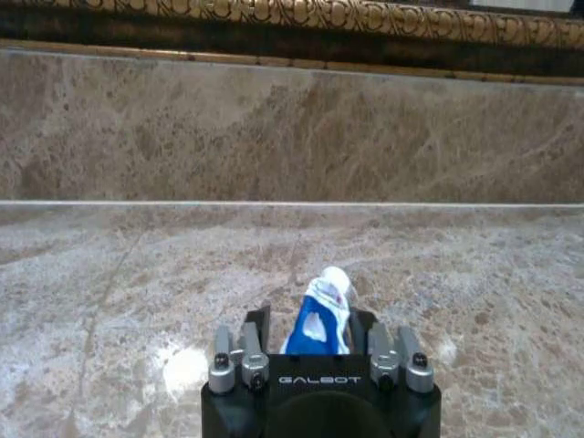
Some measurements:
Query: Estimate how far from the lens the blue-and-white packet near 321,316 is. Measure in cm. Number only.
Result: 19.6
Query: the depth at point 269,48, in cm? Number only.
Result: 31.1
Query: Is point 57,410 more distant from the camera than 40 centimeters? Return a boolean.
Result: false
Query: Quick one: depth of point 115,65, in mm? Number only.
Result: 298
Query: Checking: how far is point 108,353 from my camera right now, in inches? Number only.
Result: 7.9
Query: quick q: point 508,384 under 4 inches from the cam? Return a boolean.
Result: false
